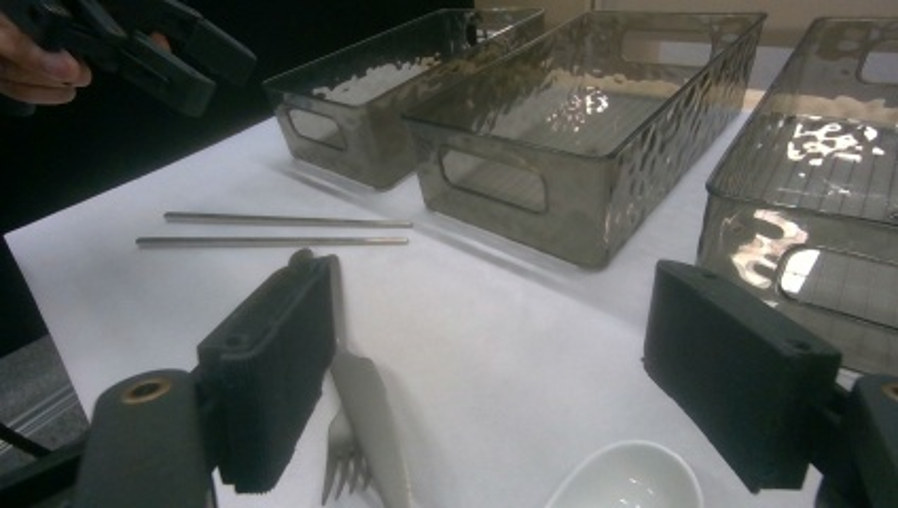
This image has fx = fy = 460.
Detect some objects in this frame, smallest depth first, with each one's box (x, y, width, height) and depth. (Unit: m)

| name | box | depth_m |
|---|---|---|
| gray transparent plastic bin | [699, 19, 199, 356] | 0.173 |
| white bowl | [546, 440, 157, 68] | 0.182 |
| silver fork | [322, 409, 51, 97] | 0.200 |
| silver table knife | [330, 256, 81, 252] | 0.212 |
| gray transparent plastic bin | [265, 8, 279, 182] | 0.362 |
| metal chopstick | [136, 237, 273, 11] | 0.389 |
| gray transparent plastic bin | [405, 11, 360, 258] | 0.398 |
| metal chopstick | [165, 212, 248, 17] | 0.417 |

